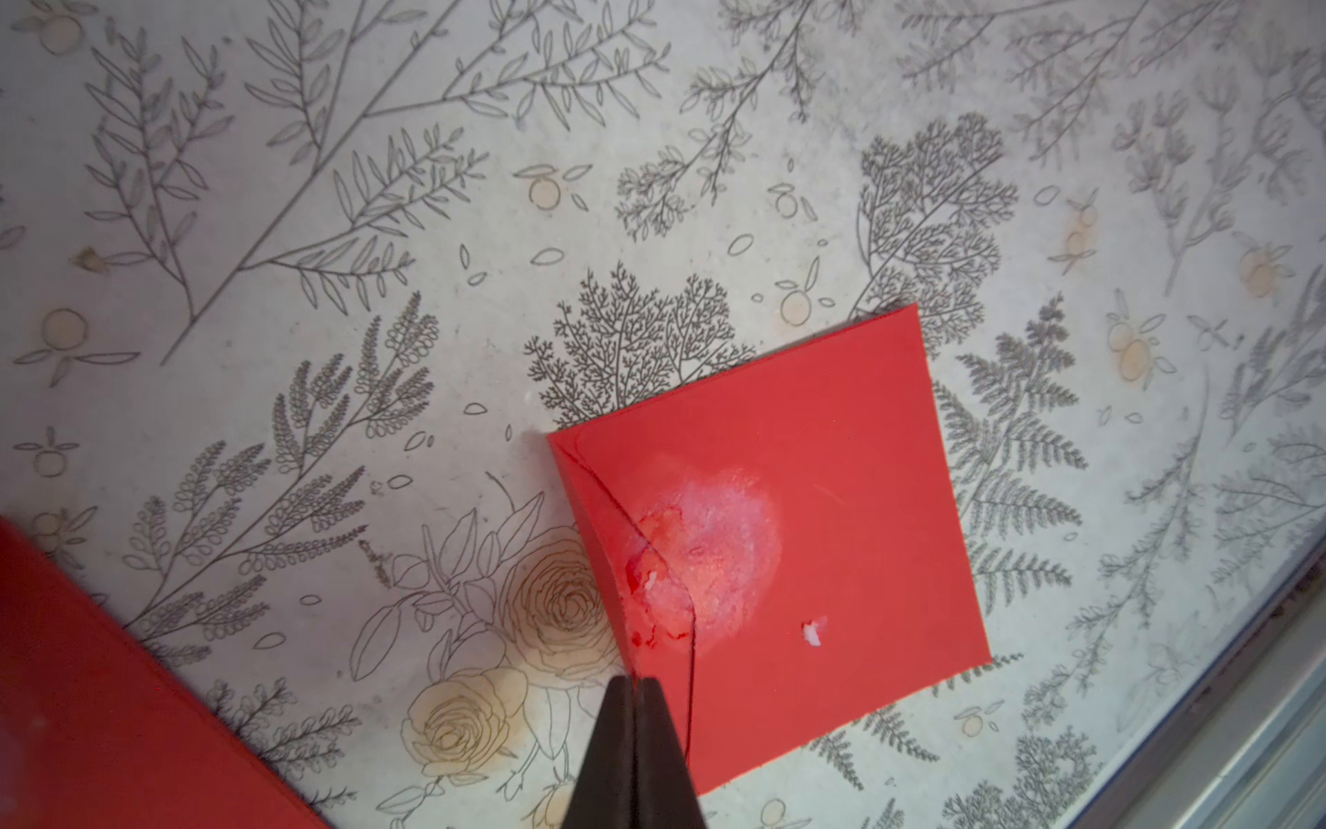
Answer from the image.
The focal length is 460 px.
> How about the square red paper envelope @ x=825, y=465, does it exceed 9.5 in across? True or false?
False.
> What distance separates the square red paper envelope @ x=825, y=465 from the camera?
About 131 mm.
